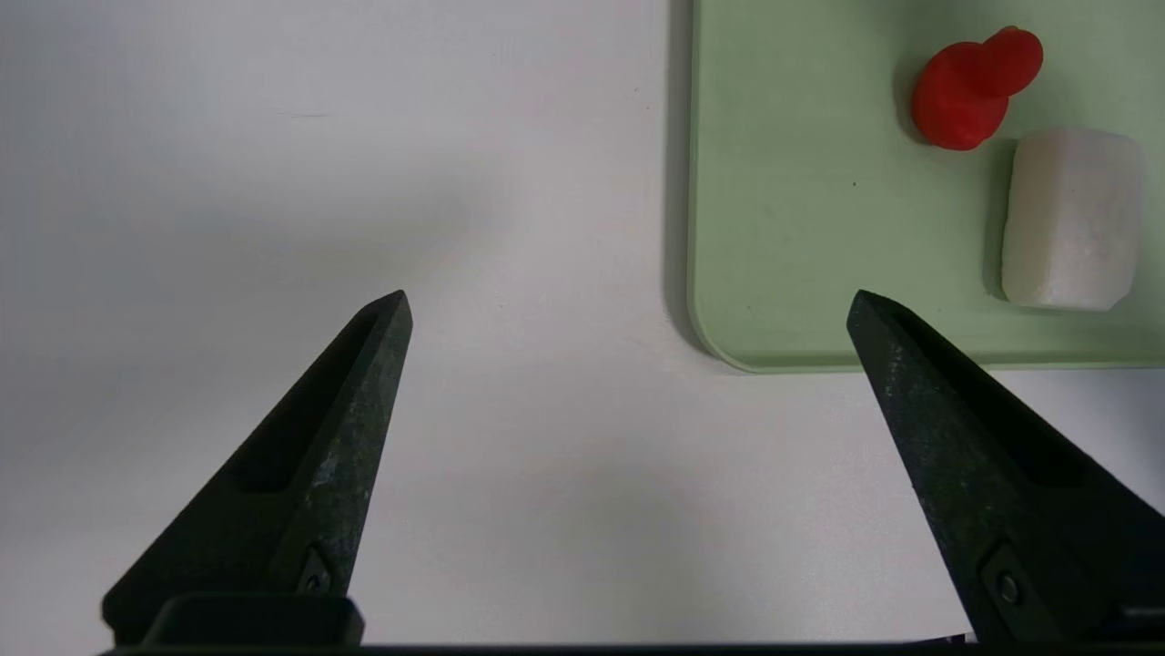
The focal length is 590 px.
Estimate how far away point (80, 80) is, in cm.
19.6
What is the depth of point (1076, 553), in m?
0.07
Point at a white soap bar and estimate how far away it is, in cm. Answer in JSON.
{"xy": [1078, 171], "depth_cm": 27.3}
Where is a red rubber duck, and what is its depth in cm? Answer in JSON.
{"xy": [977, 74], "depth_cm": 25.5}
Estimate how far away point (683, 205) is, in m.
0.25
